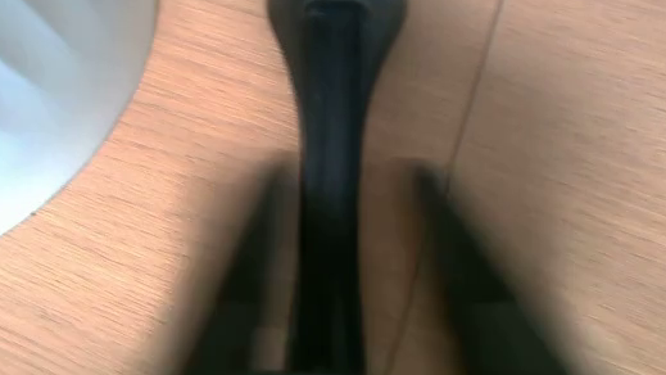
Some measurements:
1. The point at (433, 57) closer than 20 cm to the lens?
yes
